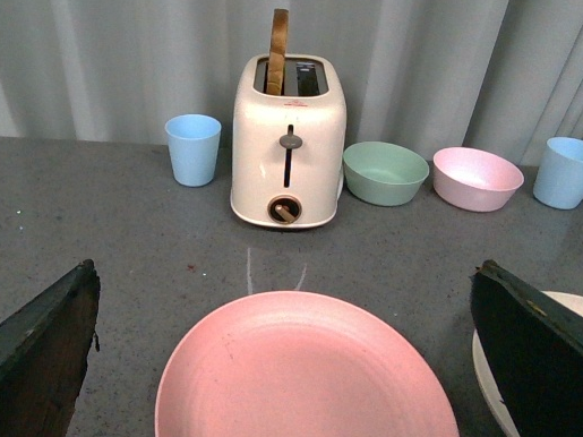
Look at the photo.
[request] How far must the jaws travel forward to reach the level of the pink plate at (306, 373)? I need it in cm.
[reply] 18.2 centimetres.
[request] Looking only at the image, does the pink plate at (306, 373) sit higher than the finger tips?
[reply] No.
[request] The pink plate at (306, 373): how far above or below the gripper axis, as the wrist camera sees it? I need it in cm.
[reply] Down 27.5 centimetres.
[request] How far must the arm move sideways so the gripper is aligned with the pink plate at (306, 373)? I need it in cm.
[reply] Right 4.7 centimetres.
